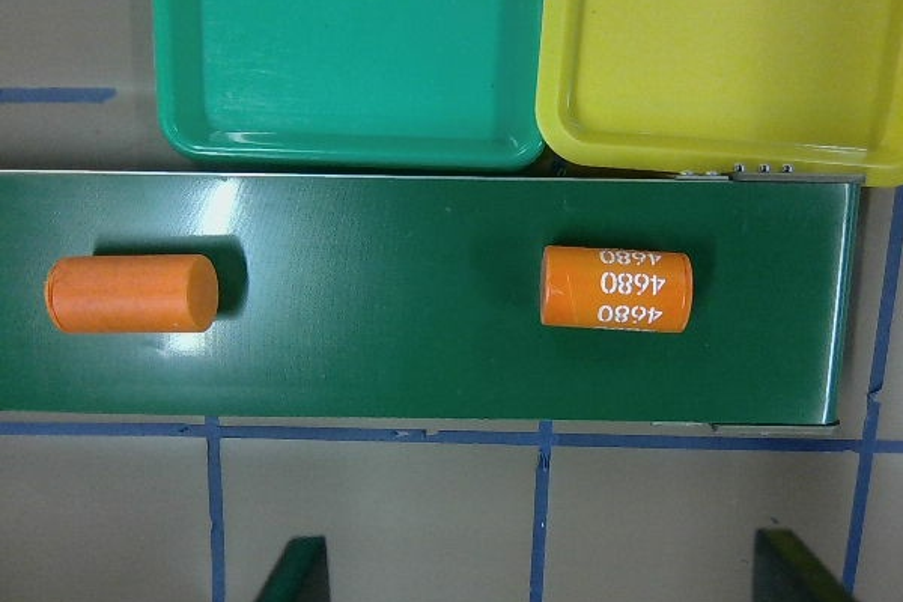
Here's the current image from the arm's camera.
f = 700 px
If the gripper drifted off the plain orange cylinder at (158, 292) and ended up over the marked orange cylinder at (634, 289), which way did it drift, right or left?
Right.
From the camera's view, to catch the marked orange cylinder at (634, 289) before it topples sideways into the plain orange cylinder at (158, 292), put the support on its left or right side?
Left.
